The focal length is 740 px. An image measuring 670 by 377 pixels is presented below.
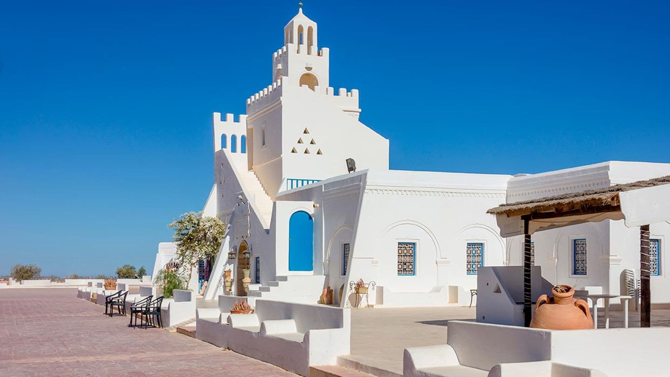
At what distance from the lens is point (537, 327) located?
24.6 feet

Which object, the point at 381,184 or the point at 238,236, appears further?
the point at 238,236

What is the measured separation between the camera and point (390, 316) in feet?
56.9

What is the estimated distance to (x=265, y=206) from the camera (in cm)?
2900

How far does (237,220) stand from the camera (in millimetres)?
29188

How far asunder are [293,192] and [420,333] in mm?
14113

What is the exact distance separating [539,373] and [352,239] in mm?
14608

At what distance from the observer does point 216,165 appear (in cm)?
3459

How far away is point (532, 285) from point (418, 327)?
4234 millimetres

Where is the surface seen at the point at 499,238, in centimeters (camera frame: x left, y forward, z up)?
(-505, 2267, -154)

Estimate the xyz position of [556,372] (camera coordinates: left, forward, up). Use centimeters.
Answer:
(-198, 659, -165)

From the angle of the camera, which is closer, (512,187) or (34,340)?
(34,340)

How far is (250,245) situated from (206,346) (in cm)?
1325

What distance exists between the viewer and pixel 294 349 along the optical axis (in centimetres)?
1034

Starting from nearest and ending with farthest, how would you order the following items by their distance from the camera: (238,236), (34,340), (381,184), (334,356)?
(334,356) → (34,340) → (381,184) → (238,236)

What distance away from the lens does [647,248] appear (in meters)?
8.99

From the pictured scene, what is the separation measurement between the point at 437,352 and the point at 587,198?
251 centimetres

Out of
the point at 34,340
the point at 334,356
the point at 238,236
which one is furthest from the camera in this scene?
the point at 238,236

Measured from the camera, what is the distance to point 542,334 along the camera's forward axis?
6.84 m

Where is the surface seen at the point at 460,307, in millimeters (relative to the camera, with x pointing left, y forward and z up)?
(-3521, 20719, -3325)

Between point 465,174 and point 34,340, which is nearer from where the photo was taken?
point 34,340

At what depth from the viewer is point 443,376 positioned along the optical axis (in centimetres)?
735

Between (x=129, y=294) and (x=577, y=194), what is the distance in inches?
784
